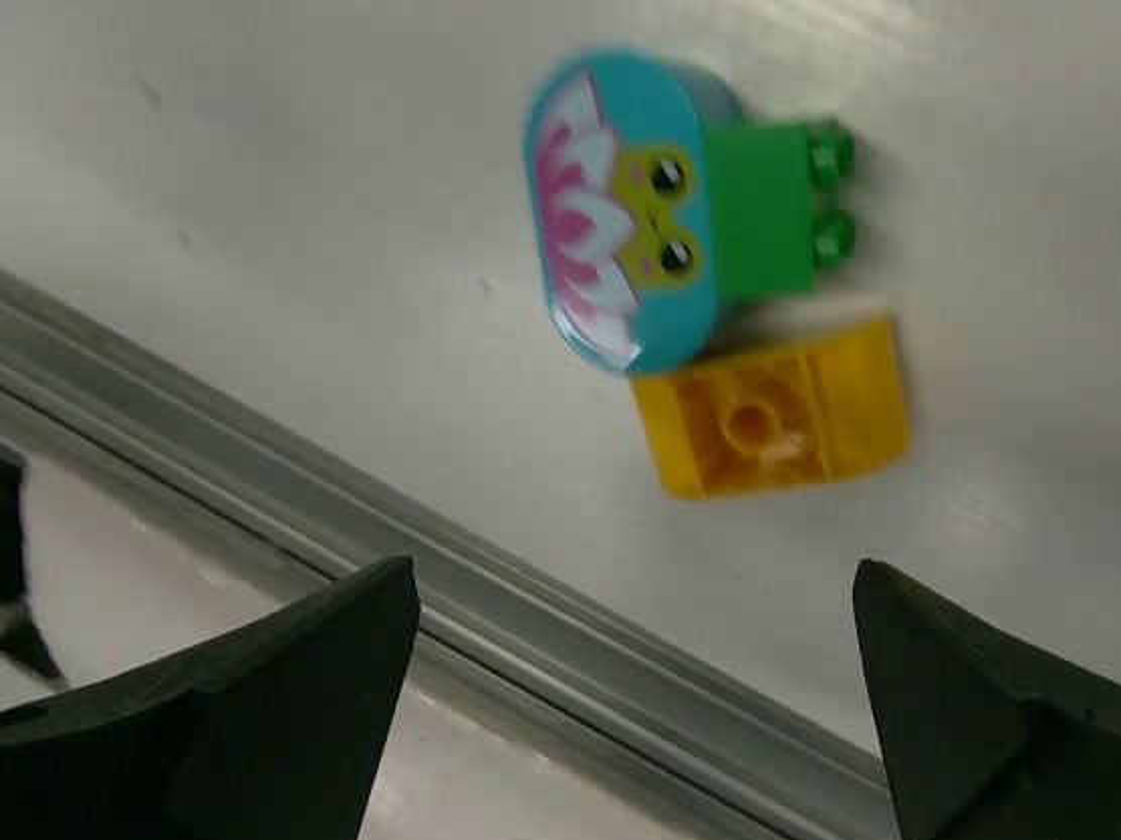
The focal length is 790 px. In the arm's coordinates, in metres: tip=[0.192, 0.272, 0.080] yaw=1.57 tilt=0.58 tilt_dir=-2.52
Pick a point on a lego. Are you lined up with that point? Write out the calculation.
Lego: pixel (781, 417)
Going straight down, the gripper lands at: (705, 489)
Gap right in the image ~ 0.016 m
Gap up in the image ~ 0.019 m
Image right, in the arm's axes = (cos(yaw), sin(yaw)) = (cos(1.57), sin(1.57)) = (0.001, 1.000)
Image up, in the arm's axes = (-sin(yaw), cos(yaw)) = (-1.000, 0.001)
Move = gap right * image right + gap up * image up = 0.016 * (0.001, 1.000) + 0.019 * (-1.000, 0.001) = (-0.019, 0.016) m
Goal = tip + move = (0.192, 0.272) + (-0.019, 0.016) = (0.173, 0.288) m
Distance to move = sqrt((-0.019)**2 + 0.016**2) = 0.025 m
Lined up (within 0.02 m)? 0.025 >= 0.02, so no
